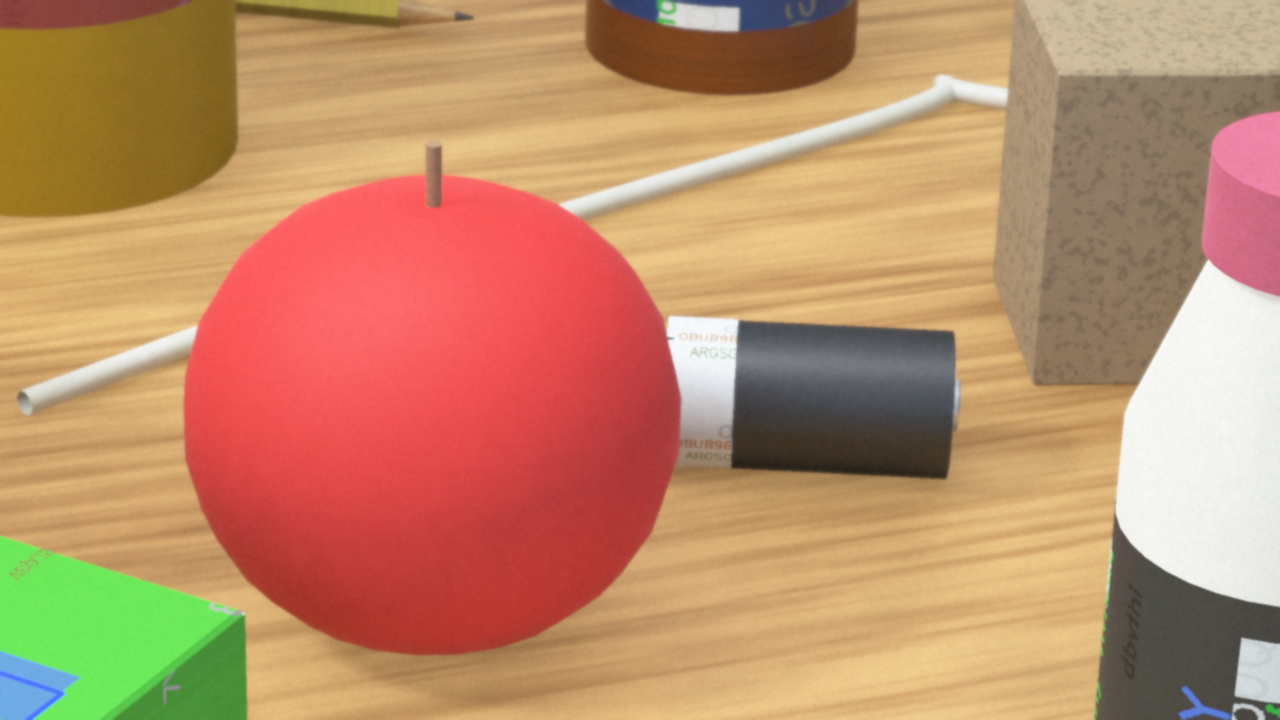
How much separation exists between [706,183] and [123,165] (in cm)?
11.8

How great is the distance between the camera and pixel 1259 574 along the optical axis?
461mm

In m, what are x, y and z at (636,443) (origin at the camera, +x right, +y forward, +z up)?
(-0.001, 0.565, -0.013)

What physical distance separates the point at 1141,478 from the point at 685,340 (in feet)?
0.58

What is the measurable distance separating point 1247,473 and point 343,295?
0.16 metres

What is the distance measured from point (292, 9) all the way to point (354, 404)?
0.29m

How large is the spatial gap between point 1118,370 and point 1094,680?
4.11 inches

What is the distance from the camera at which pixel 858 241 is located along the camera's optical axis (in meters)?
0.73

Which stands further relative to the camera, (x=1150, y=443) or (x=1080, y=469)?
(x=1080, y=469)

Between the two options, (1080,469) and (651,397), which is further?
(1080,469)

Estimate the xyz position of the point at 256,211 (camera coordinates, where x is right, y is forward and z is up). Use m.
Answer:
(-0.077, 0.740, 0.030)

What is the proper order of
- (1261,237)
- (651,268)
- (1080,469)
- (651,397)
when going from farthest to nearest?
1. (651,268)
2. (1080,469)
3. (651,397)
4. (1261,237)

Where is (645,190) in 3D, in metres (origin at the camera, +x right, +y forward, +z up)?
(0.001, 0.746, 0.034)

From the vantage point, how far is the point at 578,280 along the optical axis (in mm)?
564

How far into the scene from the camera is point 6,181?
0.73 metres

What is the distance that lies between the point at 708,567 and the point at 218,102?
185 mm

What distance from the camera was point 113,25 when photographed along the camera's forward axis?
0.72 m

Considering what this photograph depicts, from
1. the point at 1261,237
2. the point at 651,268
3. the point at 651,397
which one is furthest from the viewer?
the point at 651,268

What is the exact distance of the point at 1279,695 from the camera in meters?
0.47

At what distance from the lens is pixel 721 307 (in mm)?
707

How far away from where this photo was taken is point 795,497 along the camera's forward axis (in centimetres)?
64.1

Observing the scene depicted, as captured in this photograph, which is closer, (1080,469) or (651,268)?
(1080,469)

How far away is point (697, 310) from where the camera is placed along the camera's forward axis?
27.76 inches
